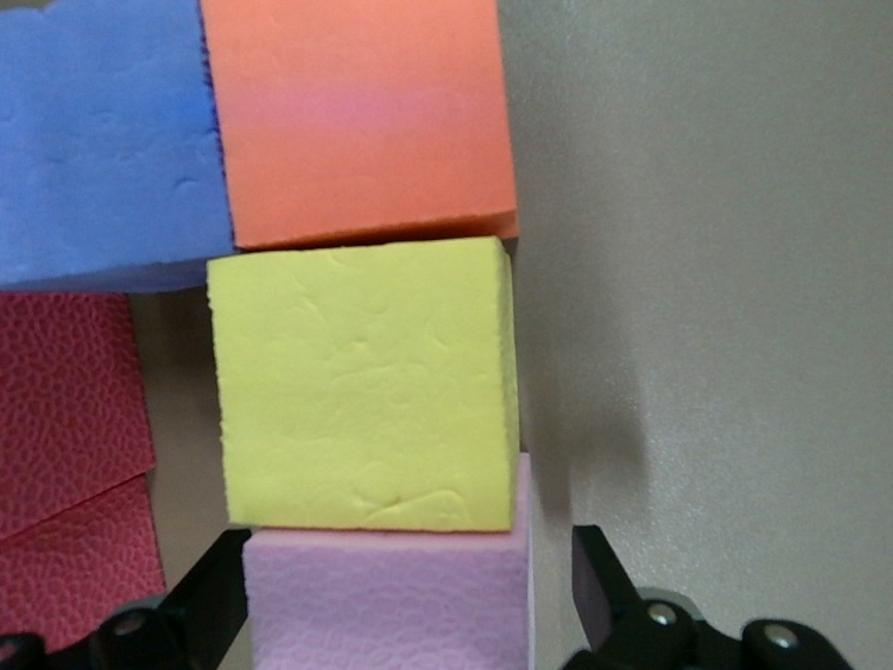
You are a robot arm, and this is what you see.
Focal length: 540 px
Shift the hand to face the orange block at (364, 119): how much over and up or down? 0.006 m to the left, then 0.108 m up.
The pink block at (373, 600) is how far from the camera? Approximately 0.109 m.
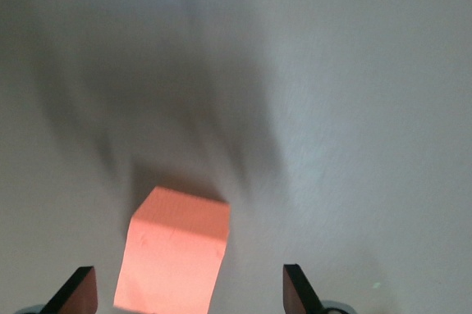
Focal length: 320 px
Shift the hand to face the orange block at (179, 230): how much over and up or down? 0.007 m to the left, then 0.013 m up.
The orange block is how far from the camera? Approximately 0.184 m.
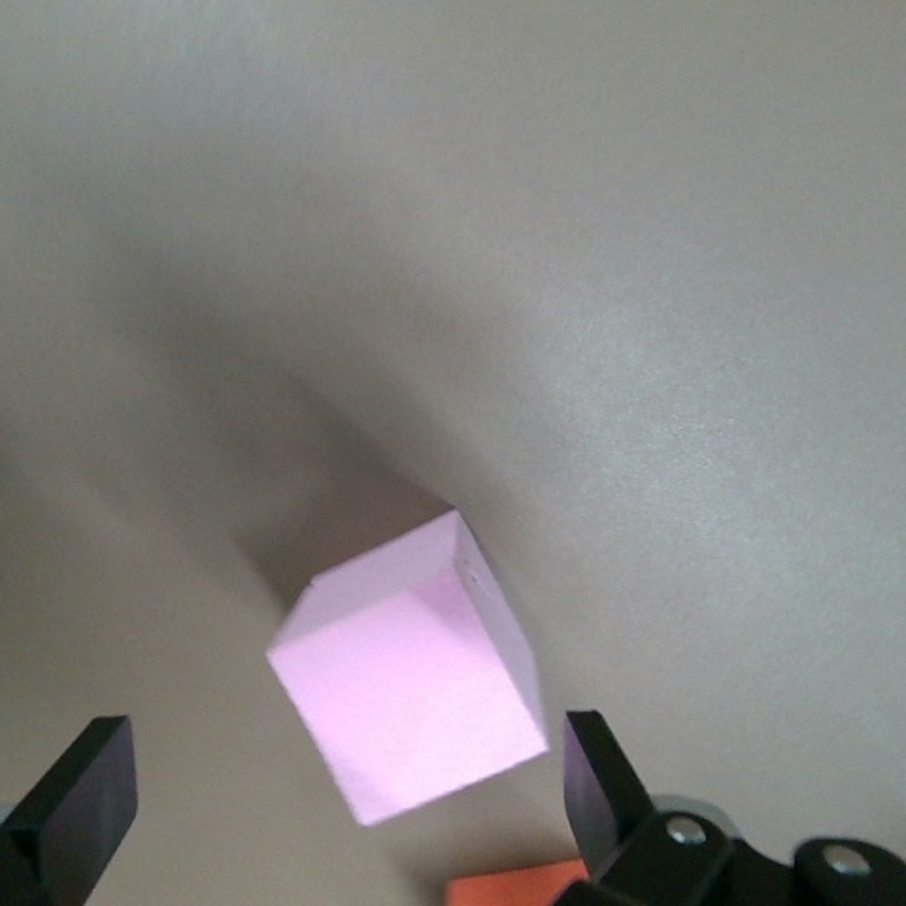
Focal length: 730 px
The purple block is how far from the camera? Approximately 0.204 m.
